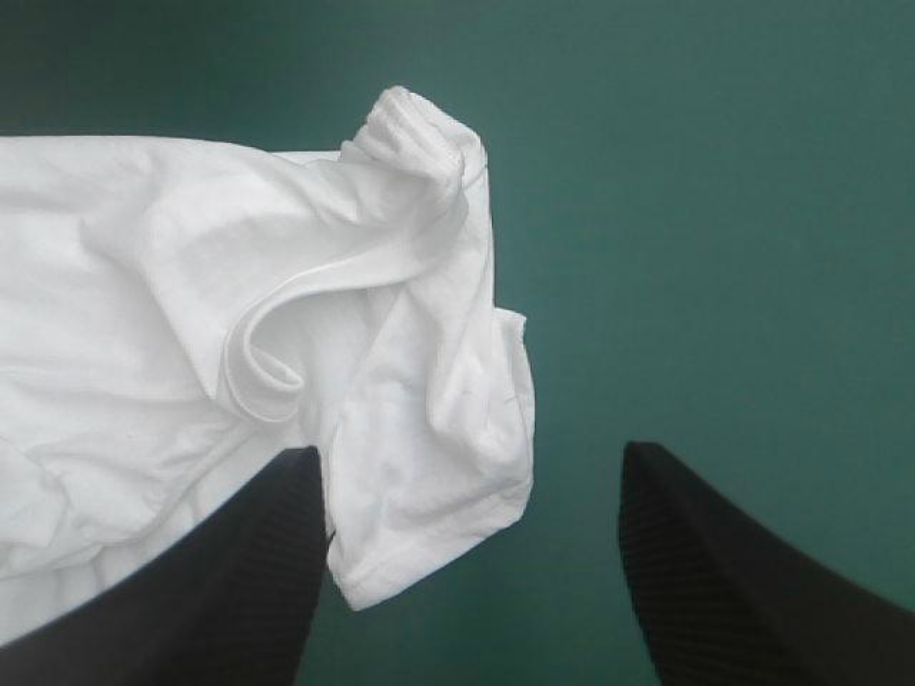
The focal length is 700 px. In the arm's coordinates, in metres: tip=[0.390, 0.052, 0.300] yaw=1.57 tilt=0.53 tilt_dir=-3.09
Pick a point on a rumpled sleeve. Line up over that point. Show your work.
Rumpled sleeve: at (428, 429)
Spot straight below the gripper: (468, 455)
Error right in the picture ~ -0.019 m
Error up in the picture ~ 0.011 m
Picture right, in the arm's axes = (cos(yaw), sin(yaw)) = (cos(1.57), sin(1.57)) = (0.001, 1.000)
Picture up, in the arm's axes = (-sin(yaw), cos(yaw)) = (-1.000, 0.001)
Move = error right * picture right + error up * picture up = -0.019 * (0.001, 1.000) + 0.011 * (-1.000, 0.001) = (-0.011, -0.019) m
New position = tip + move = (0.390, 0.052) + (-0.011, -0.019) = (0.379, 0.033) m
Distance to move = sqrt((-0.011)**2 + (-0.019)**2) = 0.022 m
Lined up before the move (within 0.02 m)? 0.022 >= 0.02, so no
